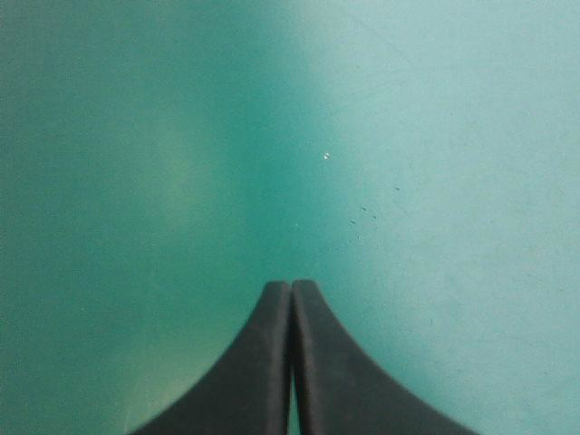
- Is the distance from the camera to pixel (x=133, y=107) smaller than the distance from the camera to pixel (x=217, y=235)?
A: No
B: Yes
- A
- Any idea how far pixel (x=217, y=235) is from pixel (x=519, y=21)?
A: 29.9 cm
B: 44.4 cm
C: 65.9 cm
D: 97.9 cm
- A
- Along the camera's viewing axis, how much farther is pixel (x=519, y=21) than pixel (x=244, y=399)?
A: 3.1 cm
B: 14.0 cm
C: 6.6 cm
D: 29.9 cm
- D
- the depth at pixel (x=252, y=320)?
A: 9.5 cm
B: 16.5 cm
C: 28.9 cm
- A
